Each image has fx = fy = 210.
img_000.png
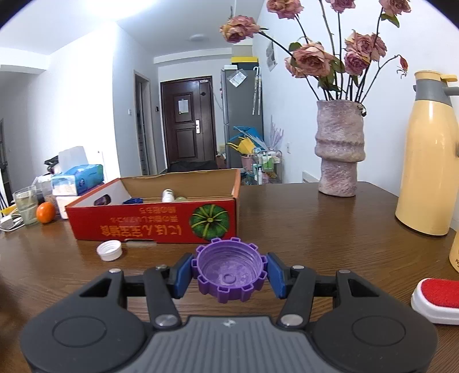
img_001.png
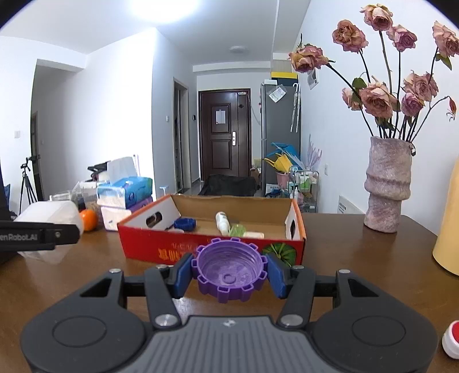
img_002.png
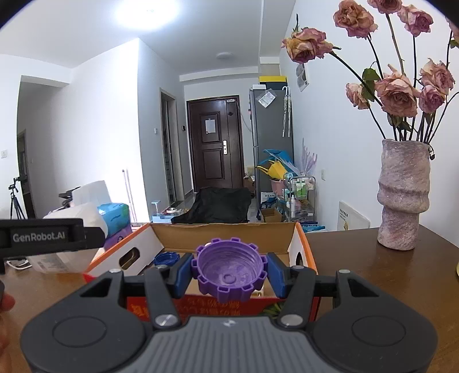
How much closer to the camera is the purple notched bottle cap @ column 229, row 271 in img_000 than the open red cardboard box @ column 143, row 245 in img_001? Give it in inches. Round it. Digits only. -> 9
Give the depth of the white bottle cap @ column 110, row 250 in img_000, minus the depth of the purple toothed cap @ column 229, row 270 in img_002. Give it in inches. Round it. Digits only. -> 6
